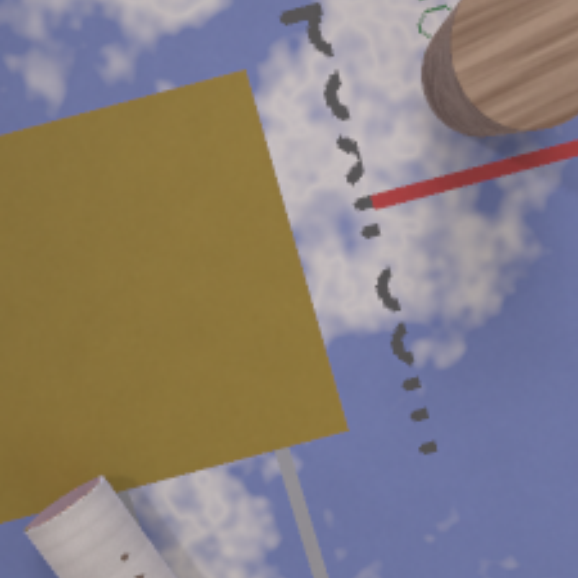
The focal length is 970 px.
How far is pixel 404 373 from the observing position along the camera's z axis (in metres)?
0.229

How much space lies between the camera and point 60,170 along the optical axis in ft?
0.747

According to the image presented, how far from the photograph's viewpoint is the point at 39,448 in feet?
0.777

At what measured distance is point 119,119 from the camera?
0.226 metres

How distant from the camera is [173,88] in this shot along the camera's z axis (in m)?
0.224

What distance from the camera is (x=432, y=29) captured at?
0.718 feet
